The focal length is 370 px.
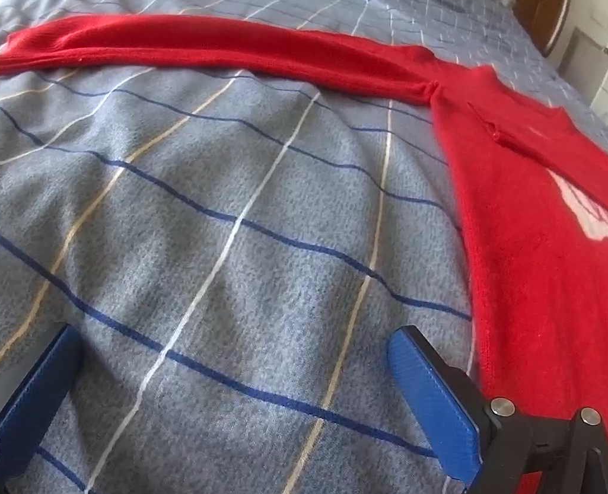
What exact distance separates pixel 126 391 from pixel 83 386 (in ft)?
0.039

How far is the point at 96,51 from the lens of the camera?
0.170 metres

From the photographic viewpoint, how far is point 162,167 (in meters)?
0.124

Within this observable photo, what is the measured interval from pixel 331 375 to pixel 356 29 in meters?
0.386

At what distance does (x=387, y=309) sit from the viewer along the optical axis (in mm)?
115

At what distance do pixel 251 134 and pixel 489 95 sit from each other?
12.53 inches

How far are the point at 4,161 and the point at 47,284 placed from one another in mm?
62

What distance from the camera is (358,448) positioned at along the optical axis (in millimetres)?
88

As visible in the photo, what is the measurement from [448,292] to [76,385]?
0.402 ft

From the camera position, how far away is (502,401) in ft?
0.243

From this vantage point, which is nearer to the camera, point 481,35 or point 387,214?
point 387,214

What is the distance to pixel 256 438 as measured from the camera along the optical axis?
84 millimetres

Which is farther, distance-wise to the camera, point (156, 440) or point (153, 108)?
point (153, 108)

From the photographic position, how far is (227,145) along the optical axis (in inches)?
5.58

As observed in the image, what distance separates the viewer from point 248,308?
0.103 m

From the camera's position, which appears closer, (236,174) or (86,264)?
(86,264)

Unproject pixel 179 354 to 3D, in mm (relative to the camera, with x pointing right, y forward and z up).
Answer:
(-32, 89, -29)

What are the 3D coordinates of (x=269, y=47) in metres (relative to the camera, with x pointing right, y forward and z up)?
(-0.018, 0.215, 0.131)

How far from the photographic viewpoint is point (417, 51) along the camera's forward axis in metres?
0.338

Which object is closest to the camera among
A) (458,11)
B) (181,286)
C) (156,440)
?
(156,440)

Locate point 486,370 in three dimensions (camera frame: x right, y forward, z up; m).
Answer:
(0.062, 0.106, -0.041)

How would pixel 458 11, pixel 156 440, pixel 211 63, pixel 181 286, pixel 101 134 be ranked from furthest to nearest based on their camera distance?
pixel 458 11 → pixel 211 63 → pixel 101 134 → pixel 181 286 → pixel 156 440
